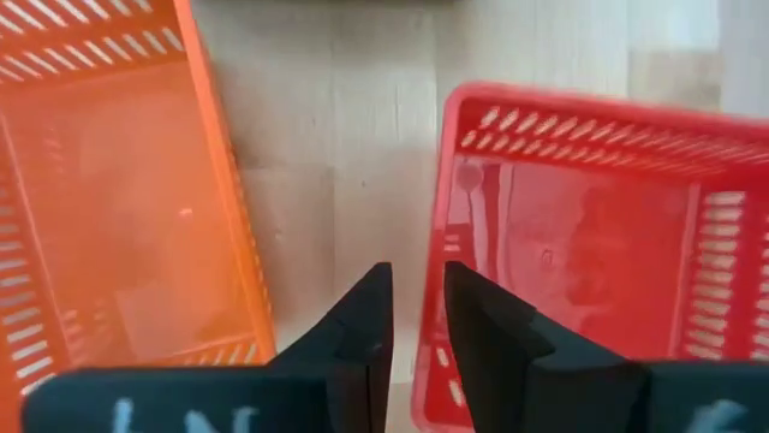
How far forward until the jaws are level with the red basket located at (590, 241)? Looks like 2.7 in.
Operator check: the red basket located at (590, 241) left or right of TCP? Hmm, right.
